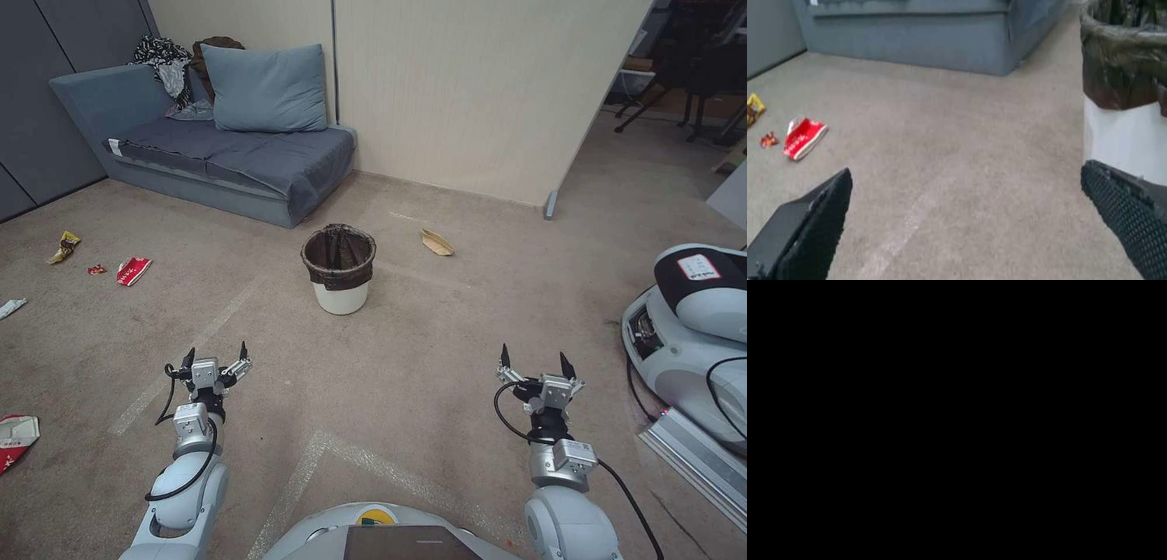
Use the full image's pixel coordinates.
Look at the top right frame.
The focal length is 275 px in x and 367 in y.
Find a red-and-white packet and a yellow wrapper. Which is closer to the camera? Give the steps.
Red-and-white packet: pixel (803, 137), depth ≈ 84.6 cm
Yellow wrapper: pixel (747, 115), depth ≈ 107.8 cm
Comparison: 84.6 < 107.8
Closer to the camera: red-and-white packet
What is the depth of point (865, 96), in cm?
105.3
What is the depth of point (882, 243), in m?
0.503
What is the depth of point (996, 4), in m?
0.866
